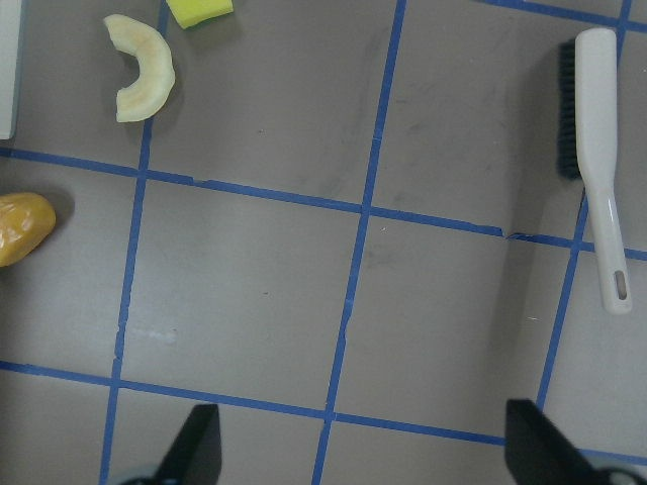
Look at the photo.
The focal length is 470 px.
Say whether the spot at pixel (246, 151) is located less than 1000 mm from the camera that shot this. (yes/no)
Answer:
Yes.
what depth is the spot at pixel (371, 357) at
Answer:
531 mm.
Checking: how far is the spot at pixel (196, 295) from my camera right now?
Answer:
521 mm.
